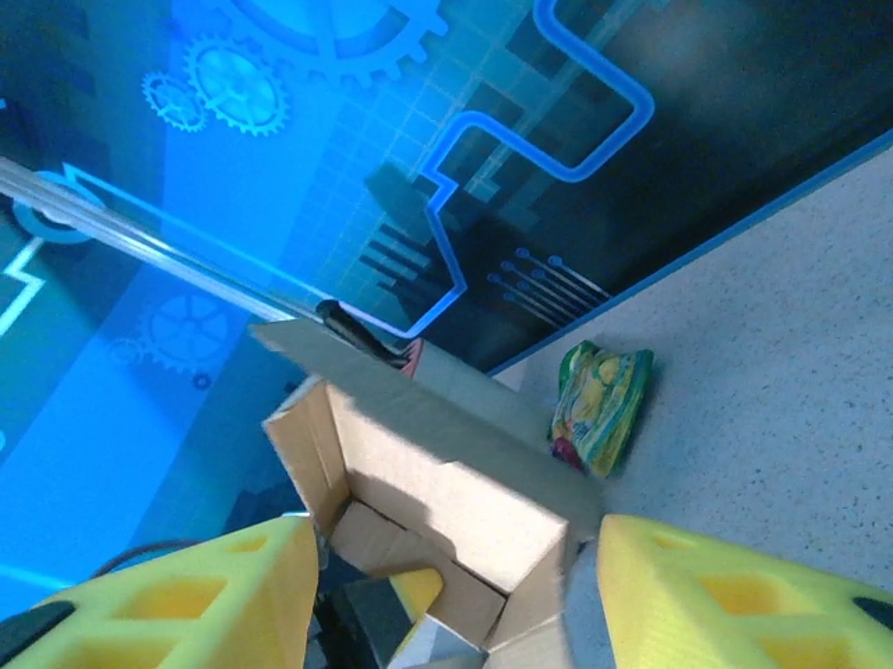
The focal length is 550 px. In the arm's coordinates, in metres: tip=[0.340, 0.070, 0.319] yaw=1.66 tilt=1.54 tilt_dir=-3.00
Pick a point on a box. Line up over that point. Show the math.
Box: pixel (410, 481)
Spot straight below the gripper: right of the picture
Error right in the picture ≈ -0.169 m
Error up in the picture ≈ 0.202 m
Picture right, in the arm's axes = (cos(yaw), sin(yaw)) = (cos(1.66), sin(1.66)) = (-0.089, 0.996)
Picture up, in the arm's axes = (-sin(yaw), cos(yaw)) = (-0.996, -0.089)
Move = error right × picture right + error up × picture up = -0.169 × (-0.089, 0.996) + 0.202 × (-0.996, -0.089) = (-0.186, -0.186) m
Goal = tip + move = (0.340, 0.070) + (-0.186, -0.186) = (0.154, -0.116) m
Distance to move = √((-0.186)² + (-0.186)²) = 0.263 m
Lined up before the move (within 0.02 m)? 0.263 ≥ 0.02, so no
